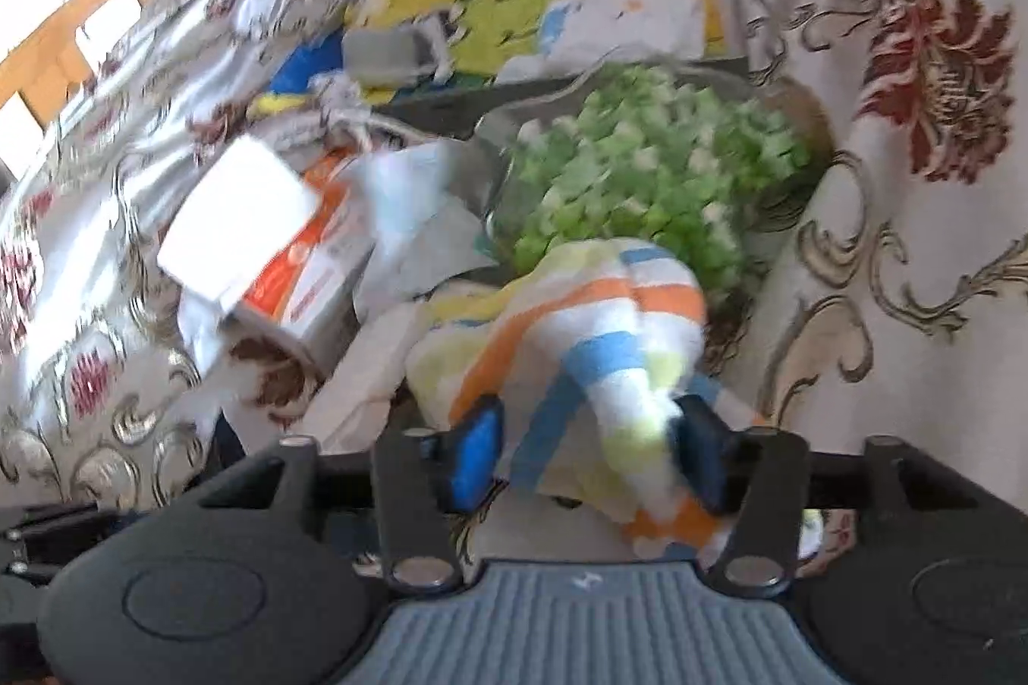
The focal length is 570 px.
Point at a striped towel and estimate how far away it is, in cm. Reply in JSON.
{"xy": [589, 346], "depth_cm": 12.4}
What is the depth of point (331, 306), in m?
0.246
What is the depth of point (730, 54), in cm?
33.7
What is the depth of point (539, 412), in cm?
13.6
